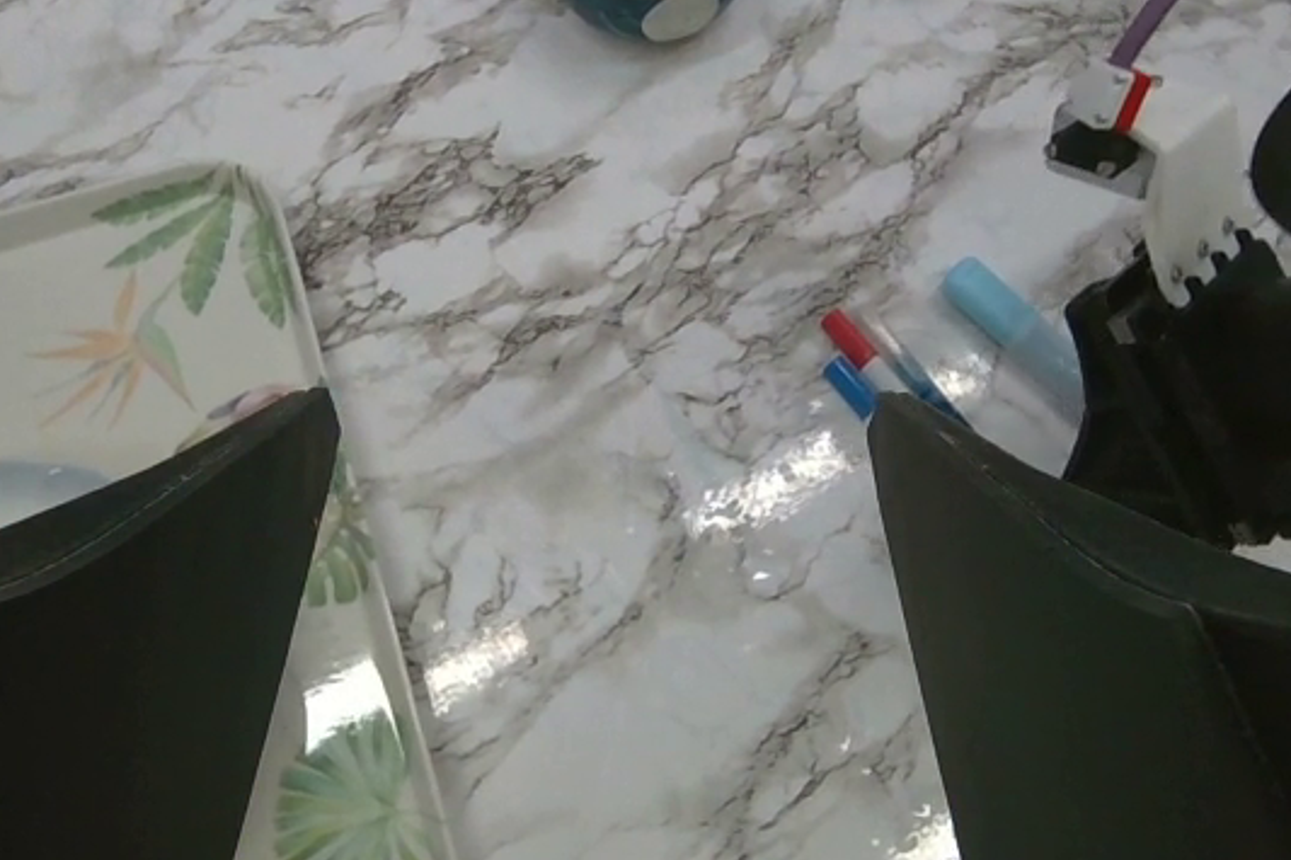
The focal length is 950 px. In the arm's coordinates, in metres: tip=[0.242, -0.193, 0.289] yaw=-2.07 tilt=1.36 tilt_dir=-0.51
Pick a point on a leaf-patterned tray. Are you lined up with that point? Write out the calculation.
Leaf-patterned tray: at (95, 328)
Spot straight below the gripper: (600, 648)
Offset right in the picture ≈ -0.236 m
Offset up in the picture ≈ 0.139 m
Picture right, in the arm's axes = (cos(yaw), sin(yaw)) = (cos(-2.07), sin(-2.07)) = (-0.479, -0.878)
Picture up, in the arm's axes = (-sin(yaw), cos(yaw)) = (0.878, -0.479)
Move = offset right × picture right + offset up × picture up = -0.236 × (-0.479, -0.878) + 0.139 × (0.878, -0.479) = (0.235, 0.141) m
New position = tip + move = (0.242, -0.193) + (0.235, 0.141) = (0.477, -0.052) m
Distance to move = √(0.235² + 0.141²) = 0.274 m
Lined up (within 0.02 m)? 0.274 ≥ 0.02, so no
